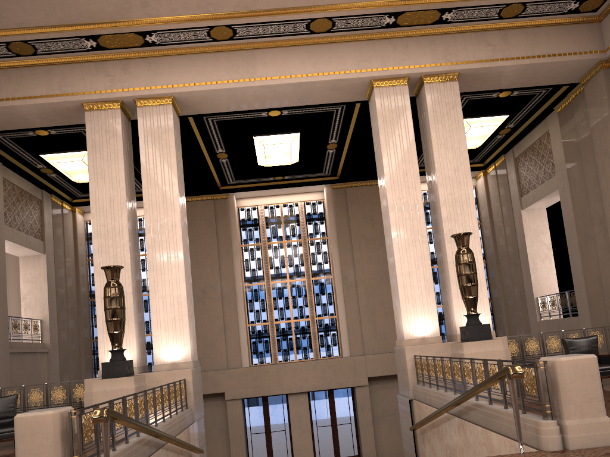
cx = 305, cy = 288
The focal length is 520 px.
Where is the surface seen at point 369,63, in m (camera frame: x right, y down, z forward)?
(1.29, -4.51, 10.48)

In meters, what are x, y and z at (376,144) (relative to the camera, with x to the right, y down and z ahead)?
(1.49, -2.99, 10.87)

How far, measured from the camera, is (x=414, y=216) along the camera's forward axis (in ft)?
33.9

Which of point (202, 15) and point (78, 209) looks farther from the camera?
point (78, 209)

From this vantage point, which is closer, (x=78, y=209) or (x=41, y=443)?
(x=41, y=443)

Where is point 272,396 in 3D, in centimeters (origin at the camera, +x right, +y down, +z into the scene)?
(-103, 342, 1660)

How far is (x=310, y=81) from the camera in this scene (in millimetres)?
10428

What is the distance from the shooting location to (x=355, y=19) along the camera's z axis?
10004 millimetres

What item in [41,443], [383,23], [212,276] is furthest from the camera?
[212,276]

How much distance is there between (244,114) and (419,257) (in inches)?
205

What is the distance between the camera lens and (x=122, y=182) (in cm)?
1024

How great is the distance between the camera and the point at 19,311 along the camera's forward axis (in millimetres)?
17192

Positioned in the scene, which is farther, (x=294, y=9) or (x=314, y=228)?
(x=314, y=228)

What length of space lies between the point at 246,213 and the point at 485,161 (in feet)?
26.3

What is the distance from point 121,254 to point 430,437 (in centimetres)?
654

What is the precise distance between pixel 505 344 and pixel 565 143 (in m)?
5.97

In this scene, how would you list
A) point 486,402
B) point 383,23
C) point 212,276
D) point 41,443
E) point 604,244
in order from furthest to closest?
point 212,276 → point 604,244 → point 383,23 → point 486,402 → point 41,443

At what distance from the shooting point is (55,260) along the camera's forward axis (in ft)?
50.3

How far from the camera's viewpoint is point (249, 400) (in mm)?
16613

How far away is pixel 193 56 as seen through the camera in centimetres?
1039

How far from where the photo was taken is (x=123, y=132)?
410 inches

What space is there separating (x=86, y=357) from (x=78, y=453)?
1293cm

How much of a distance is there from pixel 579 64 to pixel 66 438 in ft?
38.0
